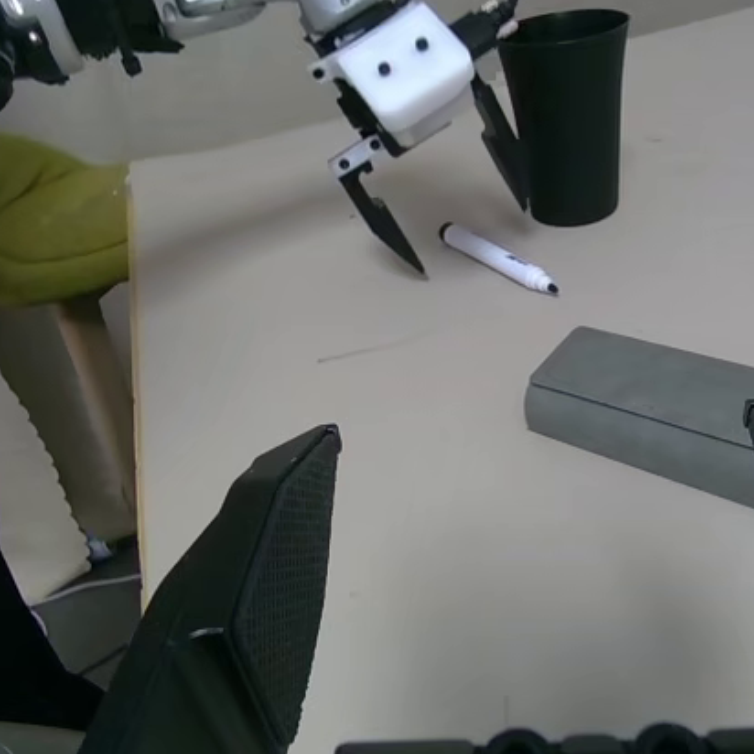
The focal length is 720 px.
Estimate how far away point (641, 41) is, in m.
0.809
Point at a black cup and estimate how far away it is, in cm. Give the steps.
Location: (564, 114)
Edge pixels: (563, 11), (563, 226)
Span in the image = 226 - 11 = 215 px
Physical span ≈ 13.4 cm
Depth = focal length × physical span / span in the image = 720 × 13.4 / 215 = 44.9 cm
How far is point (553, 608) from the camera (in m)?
0.256
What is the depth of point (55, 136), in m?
1.112
